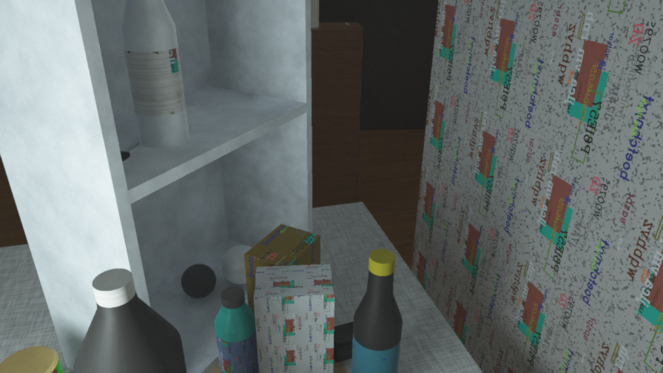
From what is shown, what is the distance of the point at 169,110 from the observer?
58.9 centimetres

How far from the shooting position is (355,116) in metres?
2.069

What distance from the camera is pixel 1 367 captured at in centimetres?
55.7

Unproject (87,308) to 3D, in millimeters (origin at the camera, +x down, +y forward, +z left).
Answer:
(150, 612, 301)

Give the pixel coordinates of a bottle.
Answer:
(377,320)

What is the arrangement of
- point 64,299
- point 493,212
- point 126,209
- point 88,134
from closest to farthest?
point 88,134, point 126,209, point 64,299, point 493,212

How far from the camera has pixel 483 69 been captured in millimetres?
893

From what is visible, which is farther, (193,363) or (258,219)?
(258,219)

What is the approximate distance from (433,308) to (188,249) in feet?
1.453

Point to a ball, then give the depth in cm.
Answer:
(198,280), 79.9 cm

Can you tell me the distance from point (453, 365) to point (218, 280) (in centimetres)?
41.6

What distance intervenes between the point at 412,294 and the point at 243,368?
0.333 meters

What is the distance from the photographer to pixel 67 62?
1.455ft

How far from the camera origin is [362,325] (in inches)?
23.26

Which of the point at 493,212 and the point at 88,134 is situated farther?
the point at 493,212

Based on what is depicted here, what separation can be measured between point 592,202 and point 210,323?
0.587m

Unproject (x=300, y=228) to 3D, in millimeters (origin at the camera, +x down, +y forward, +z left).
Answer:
(75, 887, 56)

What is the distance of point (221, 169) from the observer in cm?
92.4

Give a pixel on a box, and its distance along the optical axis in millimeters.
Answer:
[294, 318], 620 millimeters

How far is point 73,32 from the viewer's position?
0.424 metres
